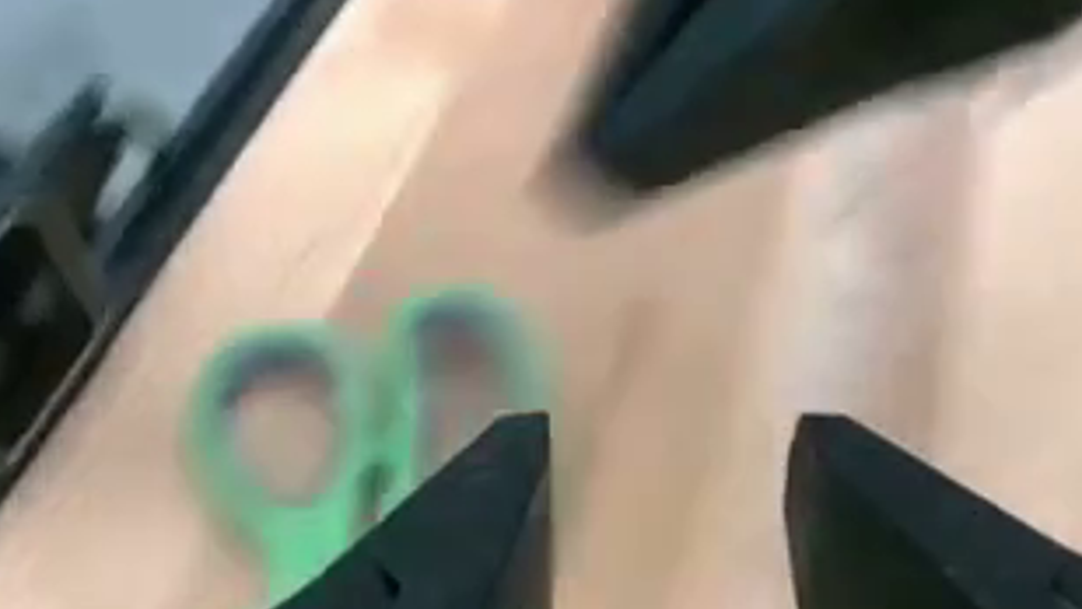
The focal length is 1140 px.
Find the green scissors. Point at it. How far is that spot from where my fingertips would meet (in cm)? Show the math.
Where the fingertips would meet: pixel (665, 457), depth ≈ 10.9 cm
Green scissors: pixel (306, 530), depth ≈ 22.9 cm
Ahead = object depth − fingertip depth = 22.9 − 10.9 = 12.0 cm
Right of the fingertips ≈ -6.1 cm
Down from the fingertips ≈ 3.5 cm
Total distance = √(ahead² + right² + down²) = √(12.0² + (-6.1)² + 3.5²) = 13.9 cm
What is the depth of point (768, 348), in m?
0.27
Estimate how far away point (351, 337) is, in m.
0.26
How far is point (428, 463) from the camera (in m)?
0.24
